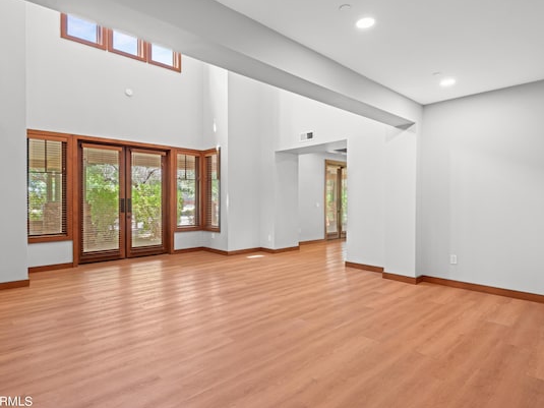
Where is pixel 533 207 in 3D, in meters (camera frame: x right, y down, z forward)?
(3.23, 0.04, 3.85)

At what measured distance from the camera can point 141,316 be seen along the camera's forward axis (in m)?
3.50

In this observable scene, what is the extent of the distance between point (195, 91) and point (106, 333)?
20.5 ft

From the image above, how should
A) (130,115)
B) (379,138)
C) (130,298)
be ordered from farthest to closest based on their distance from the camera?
(130,115)
(379,138)
(130,298)

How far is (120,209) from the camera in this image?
6.87 meters

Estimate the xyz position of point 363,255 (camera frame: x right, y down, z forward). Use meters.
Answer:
(1.65, 0.93, 5.70)

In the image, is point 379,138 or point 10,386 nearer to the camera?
point 10,386

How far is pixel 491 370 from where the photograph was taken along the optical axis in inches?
91.5

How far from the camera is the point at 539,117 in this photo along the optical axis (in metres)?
3.81

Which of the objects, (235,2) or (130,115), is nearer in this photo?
(235,2)

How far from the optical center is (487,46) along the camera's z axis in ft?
9.80

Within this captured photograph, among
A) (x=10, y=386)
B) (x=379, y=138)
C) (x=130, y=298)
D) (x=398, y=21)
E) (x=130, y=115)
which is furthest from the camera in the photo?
(x=130, y=115)

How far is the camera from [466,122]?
14.6ft

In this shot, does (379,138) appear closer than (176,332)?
No

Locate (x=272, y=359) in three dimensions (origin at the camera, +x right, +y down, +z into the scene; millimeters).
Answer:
(4, 1223, 2529)

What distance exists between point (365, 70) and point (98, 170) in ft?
18.0

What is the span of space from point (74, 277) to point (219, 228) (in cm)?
298

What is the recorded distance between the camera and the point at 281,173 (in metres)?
7.56

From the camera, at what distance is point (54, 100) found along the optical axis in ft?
19.5

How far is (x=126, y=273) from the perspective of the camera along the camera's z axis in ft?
18.4

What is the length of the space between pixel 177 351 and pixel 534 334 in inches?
129

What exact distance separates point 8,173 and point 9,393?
3476 millimetres

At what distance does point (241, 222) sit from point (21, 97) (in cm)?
438
